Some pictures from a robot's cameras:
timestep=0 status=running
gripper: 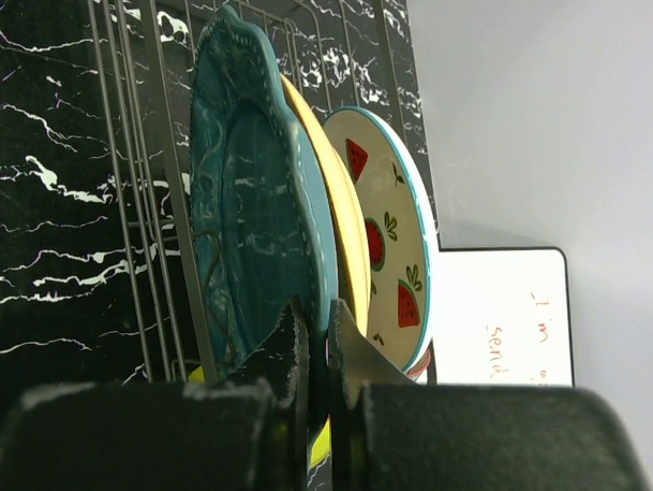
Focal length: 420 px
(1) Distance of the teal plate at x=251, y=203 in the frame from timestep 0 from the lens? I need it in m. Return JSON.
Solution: {"value_m": 0.179}
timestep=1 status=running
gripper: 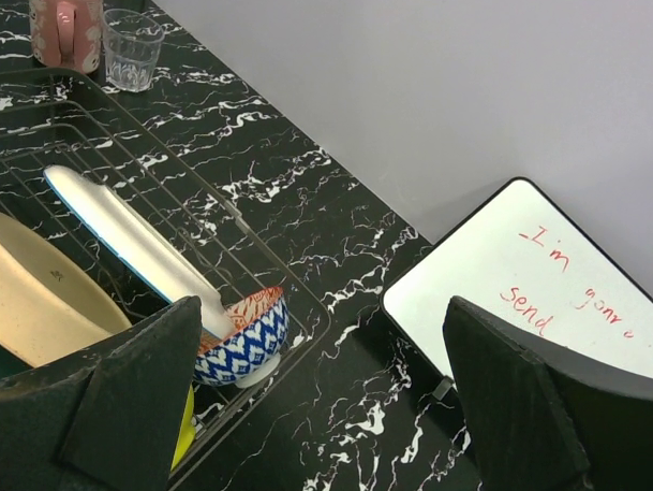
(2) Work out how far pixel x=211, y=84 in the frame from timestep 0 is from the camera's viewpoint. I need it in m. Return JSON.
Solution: {"value_m": 0.189}
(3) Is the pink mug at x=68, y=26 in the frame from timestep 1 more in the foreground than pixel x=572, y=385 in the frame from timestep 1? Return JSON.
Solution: {"value": false}
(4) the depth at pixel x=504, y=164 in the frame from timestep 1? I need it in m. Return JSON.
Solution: {"value_m": 0.626}
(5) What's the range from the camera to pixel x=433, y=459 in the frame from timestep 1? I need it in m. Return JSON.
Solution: {"value_m": 0.483}
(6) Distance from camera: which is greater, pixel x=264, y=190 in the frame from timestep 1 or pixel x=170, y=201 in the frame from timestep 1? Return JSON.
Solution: {"value": "pixel x=264, y=190 in the frame from timestep 1"}
